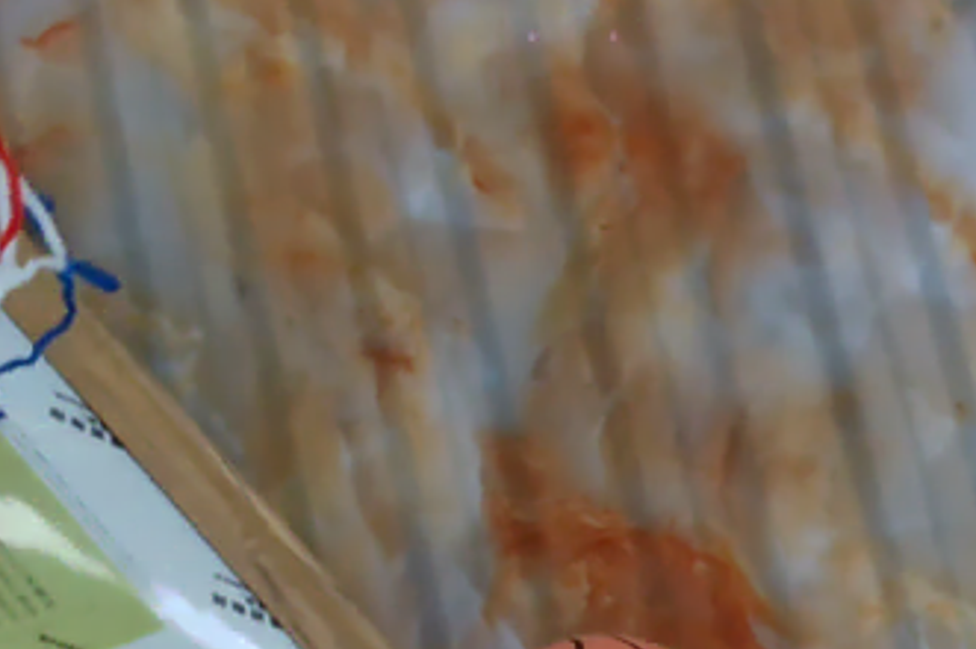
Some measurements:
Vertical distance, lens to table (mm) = 473
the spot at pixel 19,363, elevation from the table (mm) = 46
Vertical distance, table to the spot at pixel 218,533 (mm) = 28
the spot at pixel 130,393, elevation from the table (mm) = 18
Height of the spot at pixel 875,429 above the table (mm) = 0
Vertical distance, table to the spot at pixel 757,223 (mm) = 0
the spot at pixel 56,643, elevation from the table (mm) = 113
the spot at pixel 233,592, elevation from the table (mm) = 38
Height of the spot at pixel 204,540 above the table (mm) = 31
